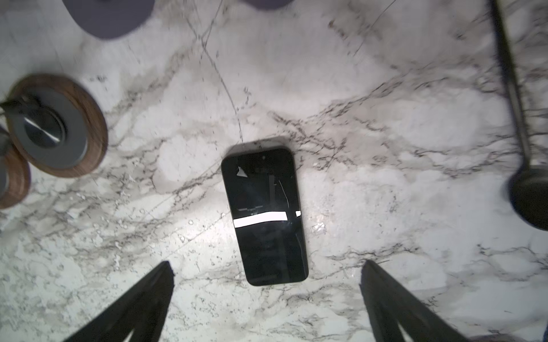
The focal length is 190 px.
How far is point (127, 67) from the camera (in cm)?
17.4
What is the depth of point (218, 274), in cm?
22.3
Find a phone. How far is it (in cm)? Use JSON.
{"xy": [259, 177], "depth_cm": 18.3}
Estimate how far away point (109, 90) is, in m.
0.179
